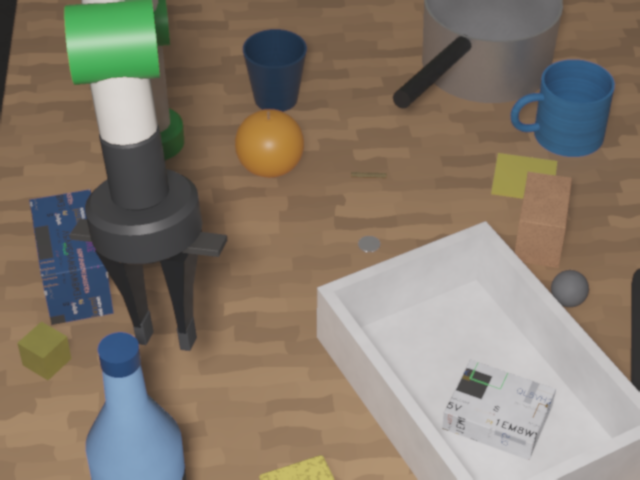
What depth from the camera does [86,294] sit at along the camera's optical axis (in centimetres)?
137.7

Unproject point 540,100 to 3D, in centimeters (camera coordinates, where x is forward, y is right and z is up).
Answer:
(155.9, 25.7, 16.2)

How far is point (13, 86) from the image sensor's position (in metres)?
1.677

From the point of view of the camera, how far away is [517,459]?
4.179 ft

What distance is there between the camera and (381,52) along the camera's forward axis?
172.8 cm

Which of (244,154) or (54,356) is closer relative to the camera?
(54,356)

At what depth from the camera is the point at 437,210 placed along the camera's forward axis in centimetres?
152.0

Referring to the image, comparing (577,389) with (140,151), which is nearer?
(140,151)

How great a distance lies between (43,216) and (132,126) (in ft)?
1.651

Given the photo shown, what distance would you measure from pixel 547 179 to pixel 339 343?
1.035 feet

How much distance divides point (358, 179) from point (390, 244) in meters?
0.111

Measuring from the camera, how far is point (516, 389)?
51.12 inches

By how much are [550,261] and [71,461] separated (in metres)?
0.550

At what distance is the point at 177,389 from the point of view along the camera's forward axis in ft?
4.386

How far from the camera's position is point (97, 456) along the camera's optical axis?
103.9 centimetres

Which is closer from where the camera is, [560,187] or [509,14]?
[560,187]

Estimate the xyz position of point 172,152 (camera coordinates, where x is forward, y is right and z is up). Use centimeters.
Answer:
(157.3, -17.3, 10.3)
